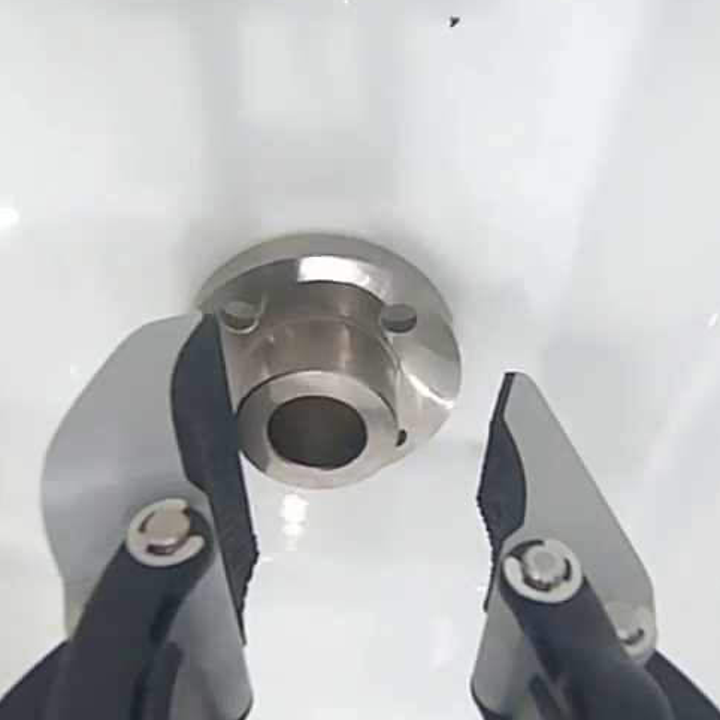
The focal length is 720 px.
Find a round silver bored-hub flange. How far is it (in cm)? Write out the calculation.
Location: (338, 338)
Opposite edges: (302, 234), (373, 472)
Apparent span = √((373 − 302)² + (472 − 234)²) = 248 px
True span ≈ 4.6 cm
Distance = focal length × true span ÷ apparent span = 720 × 4.6 ÷ 248 = 13.4 cm
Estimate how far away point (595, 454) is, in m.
0.17
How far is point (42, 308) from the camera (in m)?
0.14
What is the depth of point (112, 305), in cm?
14.0
